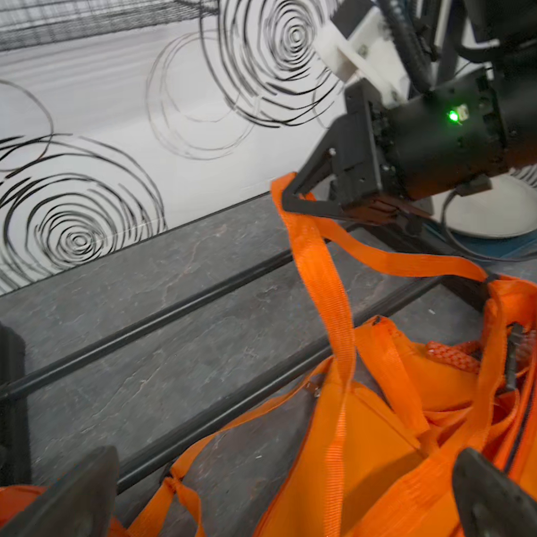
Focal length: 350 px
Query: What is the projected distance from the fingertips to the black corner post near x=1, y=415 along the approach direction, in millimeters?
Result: 188mm
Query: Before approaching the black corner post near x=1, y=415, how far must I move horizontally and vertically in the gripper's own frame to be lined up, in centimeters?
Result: 29.2cm to the left / 20.2cm down
